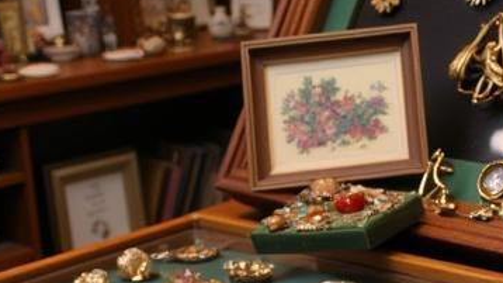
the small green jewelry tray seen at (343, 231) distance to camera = 1.55 meters.
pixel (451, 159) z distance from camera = 1.64 meters.
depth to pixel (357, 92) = 1.67 meters.
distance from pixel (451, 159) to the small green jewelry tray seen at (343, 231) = 0.13 meters.
